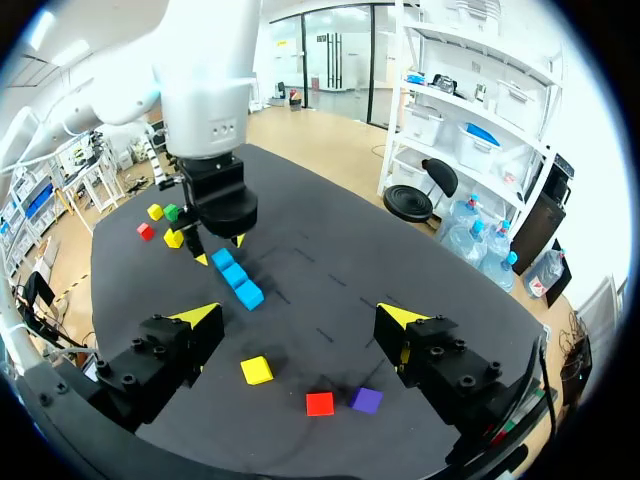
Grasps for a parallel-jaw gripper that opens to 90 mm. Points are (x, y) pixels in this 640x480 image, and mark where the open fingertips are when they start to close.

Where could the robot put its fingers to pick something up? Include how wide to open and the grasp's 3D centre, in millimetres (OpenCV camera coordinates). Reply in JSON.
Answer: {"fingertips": [[247, 323], [255, 274]], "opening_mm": 87, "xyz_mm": [-85, 101, 311]}

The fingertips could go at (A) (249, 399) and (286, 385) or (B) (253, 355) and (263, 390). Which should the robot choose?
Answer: B

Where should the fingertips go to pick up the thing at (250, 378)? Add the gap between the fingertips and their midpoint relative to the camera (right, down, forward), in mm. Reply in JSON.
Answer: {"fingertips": [[241, 377], [278, 366]], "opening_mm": 54, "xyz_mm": [-61, 184, 230]}

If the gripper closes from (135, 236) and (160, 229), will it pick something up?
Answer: Yes

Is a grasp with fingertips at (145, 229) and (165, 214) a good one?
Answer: No

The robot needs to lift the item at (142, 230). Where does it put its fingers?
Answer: [[137, 241], [157, 226]]

